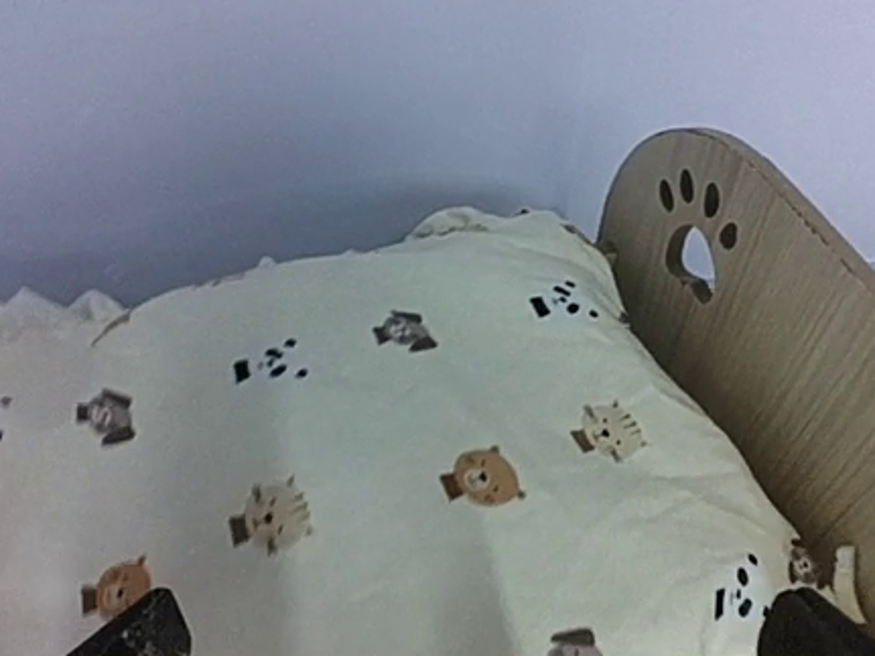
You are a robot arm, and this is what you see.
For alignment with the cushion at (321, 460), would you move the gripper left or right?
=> Left
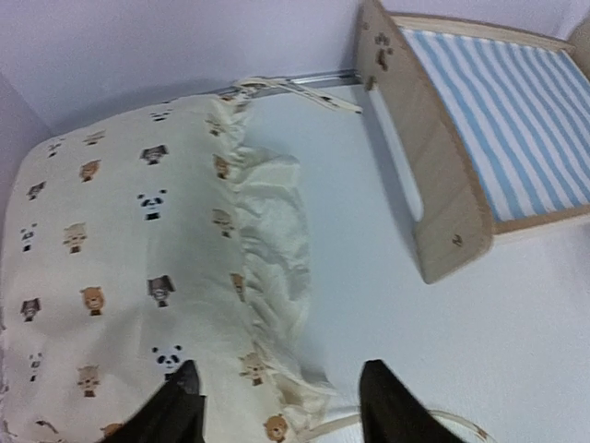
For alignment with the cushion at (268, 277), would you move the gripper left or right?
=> Left
